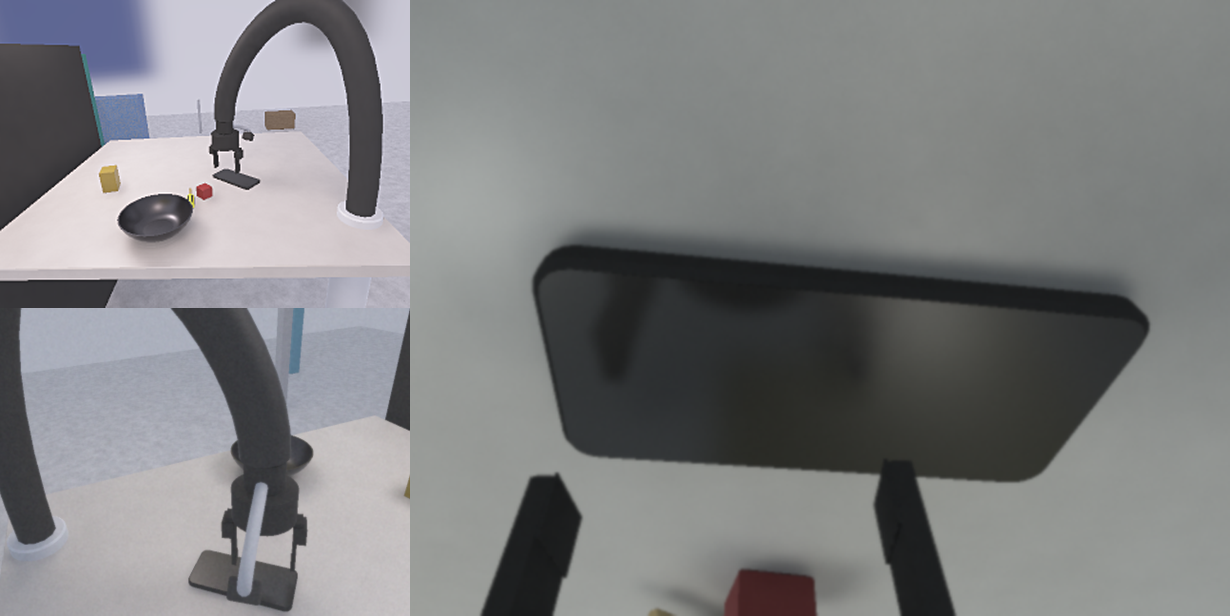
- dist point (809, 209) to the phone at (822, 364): 38 millimeters
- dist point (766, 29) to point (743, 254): 44 millimeters
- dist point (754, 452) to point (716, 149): 86 millimeters
